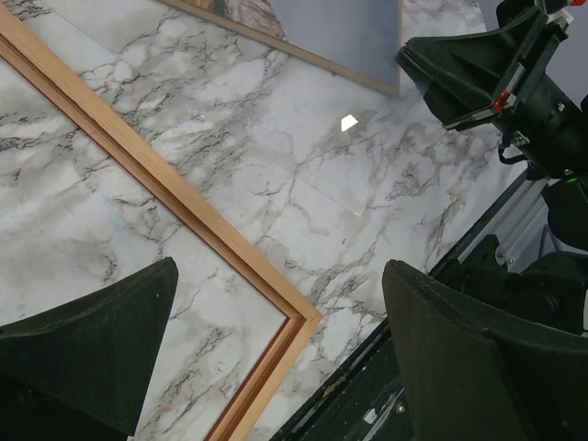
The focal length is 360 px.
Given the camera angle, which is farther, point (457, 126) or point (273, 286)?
point (457, 126)

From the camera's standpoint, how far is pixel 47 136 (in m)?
0.238

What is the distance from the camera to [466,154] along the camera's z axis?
0.505 metres

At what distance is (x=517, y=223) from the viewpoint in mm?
577

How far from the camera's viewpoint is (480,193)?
521mm

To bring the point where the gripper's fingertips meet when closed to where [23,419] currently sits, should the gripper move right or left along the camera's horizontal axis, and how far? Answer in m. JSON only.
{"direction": "left", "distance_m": 0.045}

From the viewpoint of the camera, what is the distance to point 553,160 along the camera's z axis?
13.03 inches

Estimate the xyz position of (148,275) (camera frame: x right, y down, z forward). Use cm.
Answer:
(-5.1, 1.7, 12.3)

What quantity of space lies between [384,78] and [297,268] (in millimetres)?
246

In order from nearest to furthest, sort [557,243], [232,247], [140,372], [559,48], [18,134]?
[140,372]
[18,134]
[232,247]
[559,48]
[557,243]

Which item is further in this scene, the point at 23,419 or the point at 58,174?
the point at 58,174

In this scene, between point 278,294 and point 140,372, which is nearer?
point 140,372

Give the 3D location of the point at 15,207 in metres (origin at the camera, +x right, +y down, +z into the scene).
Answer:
(-0.180, -0.011, 0.227)

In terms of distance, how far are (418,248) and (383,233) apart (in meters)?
0.064

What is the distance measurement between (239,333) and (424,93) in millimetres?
267

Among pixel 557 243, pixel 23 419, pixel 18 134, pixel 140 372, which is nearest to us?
pixel 23 419

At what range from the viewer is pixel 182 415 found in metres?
0.281

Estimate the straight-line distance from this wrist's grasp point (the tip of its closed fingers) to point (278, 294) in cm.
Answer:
17.2

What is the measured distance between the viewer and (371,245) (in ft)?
1.308

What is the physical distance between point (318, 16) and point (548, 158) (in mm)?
264

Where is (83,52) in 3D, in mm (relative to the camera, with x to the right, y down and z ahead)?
(-150, -121, 250)

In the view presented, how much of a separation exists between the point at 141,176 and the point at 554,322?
416 mm

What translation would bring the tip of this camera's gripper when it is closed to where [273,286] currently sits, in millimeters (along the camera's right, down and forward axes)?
(-14, 34, 161)

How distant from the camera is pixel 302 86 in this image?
353mm

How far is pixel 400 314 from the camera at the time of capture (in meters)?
0.126

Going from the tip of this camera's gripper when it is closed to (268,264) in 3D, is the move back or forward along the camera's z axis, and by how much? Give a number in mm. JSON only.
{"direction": "forward", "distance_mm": 163}

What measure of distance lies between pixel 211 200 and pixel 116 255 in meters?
0.084
